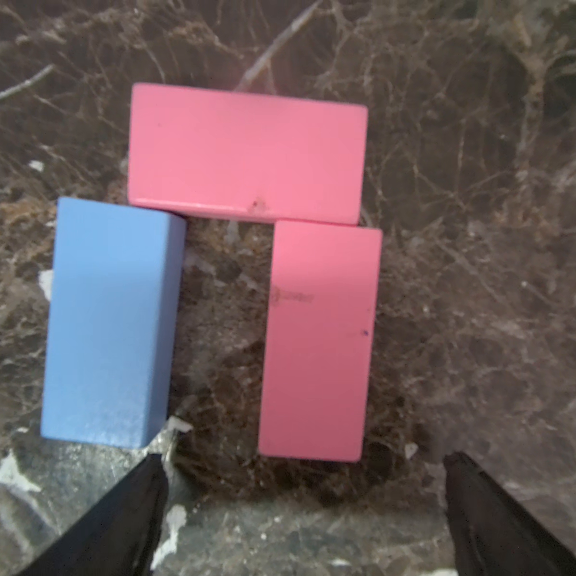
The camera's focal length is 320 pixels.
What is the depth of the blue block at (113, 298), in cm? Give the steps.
True size ≈ 6.0 cm
Opposite edges: (99, 444), (122, 206)
Size in the image = √((122 − 99)² + (444 − 206)²) = 239 px
Depth = focal length × true size ÷ size in the image = 320 × 6.0 ÷ 239 = 8.0 cm
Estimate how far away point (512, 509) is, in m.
0.071
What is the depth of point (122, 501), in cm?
7.4
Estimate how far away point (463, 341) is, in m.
0.104
